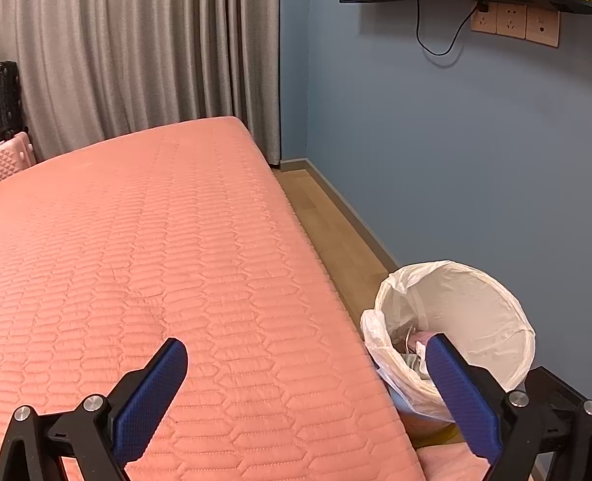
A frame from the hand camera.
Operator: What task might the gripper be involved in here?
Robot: Possibly tidying up a bedroom
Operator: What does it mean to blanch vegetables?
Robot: Boil briefly, then cool in ice water
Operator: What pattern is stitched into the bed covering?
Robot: It has rows of wavy, quilted stitching.
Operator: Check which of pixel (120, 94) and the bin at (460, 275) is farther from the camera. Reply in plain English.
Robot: Between pixel (120, 94) and the bin at (460, 275), the more distant from the lens is pixel (120, 94).
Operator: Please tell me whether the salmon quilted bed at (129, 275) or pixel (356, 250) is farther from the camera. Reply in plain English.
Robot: Of the salmon quilted bed at (129, 275) and pixel (356, 250), the one with the larger depth is pixel (356, 250).
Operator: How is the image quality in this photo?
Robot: Evenly lit and fairly clear
